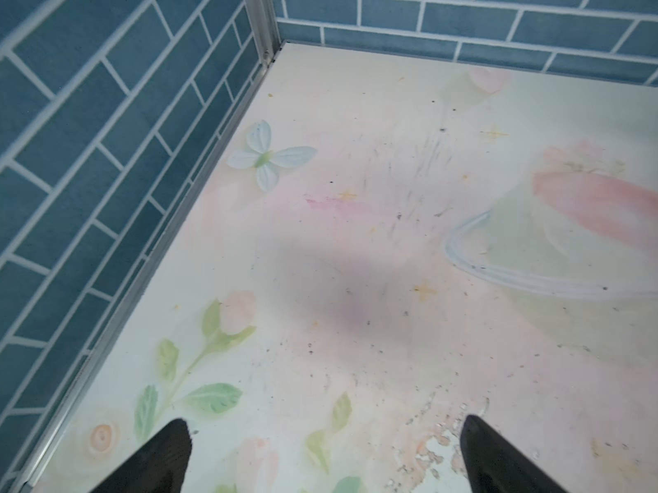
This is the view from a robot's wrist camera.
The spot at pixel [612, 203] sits 0.304 m from the camera.
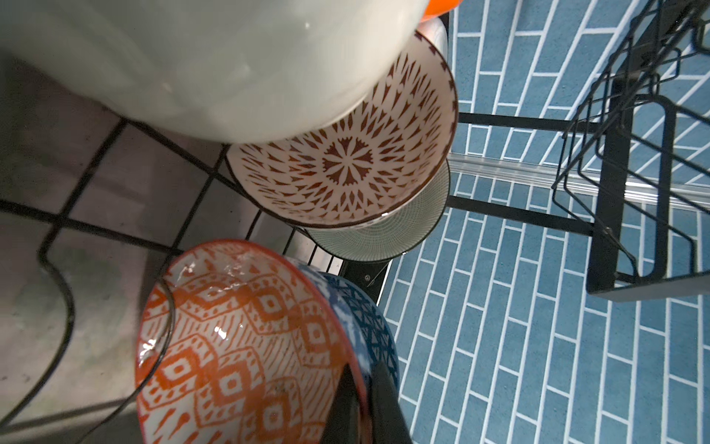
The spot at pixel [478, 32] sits 0.384 m from the camera.
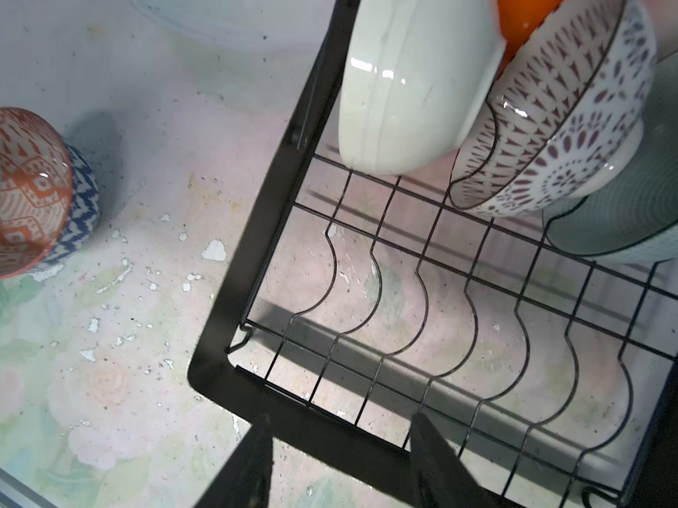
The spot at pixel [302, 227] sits 0.238 m from the camera.
